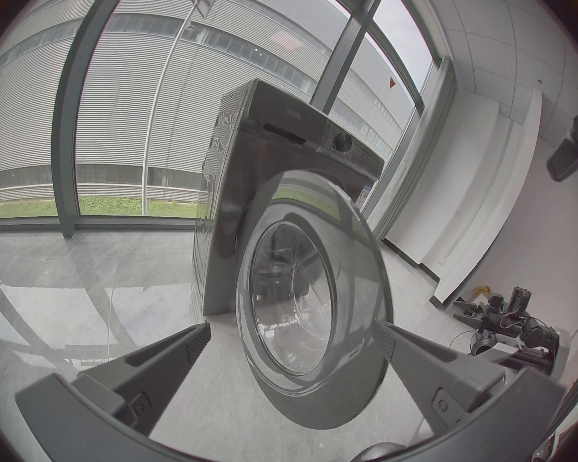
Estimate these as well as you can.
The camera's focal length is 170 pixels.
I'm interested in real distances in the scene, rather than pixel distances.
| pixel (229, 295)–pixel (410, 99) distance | 2.66 m |
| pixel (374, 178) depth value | 0.63 m |
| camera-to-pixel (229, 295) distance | 0.63 m |
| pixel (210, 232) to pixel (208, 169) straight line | 0.24 m |
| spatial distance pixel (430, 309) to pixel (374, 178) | 1.72 m |
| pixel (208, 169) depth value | 0.54 m |
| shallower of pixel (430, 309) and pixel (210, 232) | Pixel (210, 232) |
